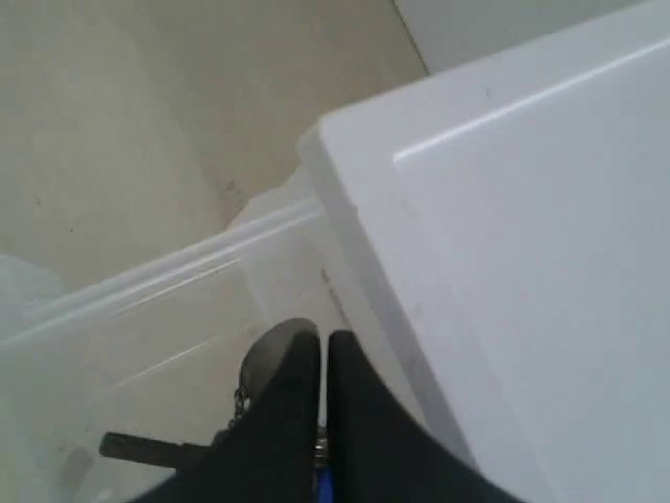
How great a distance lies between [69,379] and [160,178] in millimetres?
144

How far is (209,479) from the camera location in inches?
2.48

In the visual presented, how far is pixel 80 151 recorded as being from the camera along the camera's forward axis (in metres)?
0.357

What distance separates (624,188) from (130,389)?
300 mm

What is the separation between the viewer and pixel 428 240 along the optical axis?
0.160m

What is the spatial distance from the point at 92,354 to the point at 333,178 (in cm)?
24.6

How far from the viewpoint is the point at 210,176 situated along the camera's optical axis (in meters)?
0.387

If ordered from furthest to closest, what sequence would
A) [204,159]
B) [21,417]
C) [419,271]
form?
[204,159] → [21,417] → [419,271]

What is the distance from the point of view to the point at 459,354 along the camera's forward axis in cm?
15.5

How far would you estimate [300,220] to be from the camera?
403 millimetres

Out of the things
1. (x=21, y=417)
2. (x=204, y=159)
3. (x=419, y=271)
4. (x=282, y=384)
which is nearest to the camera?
(x=282, y=384)

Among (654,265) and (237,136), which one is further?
(237,136)

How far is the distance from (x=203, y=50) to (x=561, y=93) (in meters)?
0.299

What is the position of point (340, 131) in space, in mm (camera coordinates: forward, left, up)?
(157, -2, 30)

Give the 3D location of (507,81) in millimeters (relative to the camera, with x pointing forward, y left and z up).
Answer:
(186, -62, 53)

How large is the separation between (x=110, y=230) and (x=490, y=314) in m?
0.277

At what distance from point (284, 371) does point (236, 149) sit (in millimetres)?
323

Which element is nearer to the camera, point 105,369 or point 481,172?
point 481,172

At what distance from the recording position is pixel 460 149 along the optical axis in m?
0.172

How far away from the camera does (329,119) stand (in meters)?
0.157

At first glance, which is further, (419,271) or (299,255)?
(299,255)

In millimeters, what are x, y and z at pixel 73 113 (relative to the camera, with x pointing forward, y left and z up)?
(361, 180, 81)

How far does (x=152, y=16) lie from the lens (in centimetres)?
40.0
